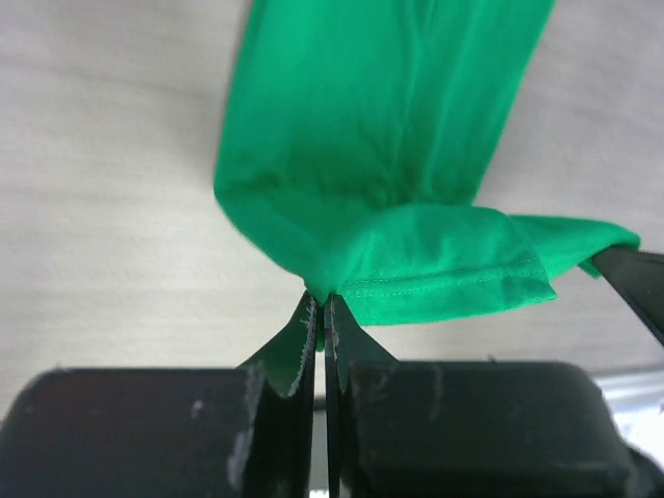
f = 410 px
Operator: Please tell me the depth of point 602,89 as seen from the camera. Report lengths in cm. Round it. Answer in JSON.
Robot: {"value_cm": 33}
Operator: Point 200,155 is how far from point 209,55 in cm? Round it. Answer in JSON.
Robot: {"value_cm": 5}
Operator: How far is point 200,155 from me, looking through this camera in cm? Round it. Answer in JSON.
Robot: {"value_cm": 24}
Operator: what is distance between point 527,282 and point 136,206
Report lengths in cm. Round it. Answer in JSON.
Robot: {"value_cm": 22}
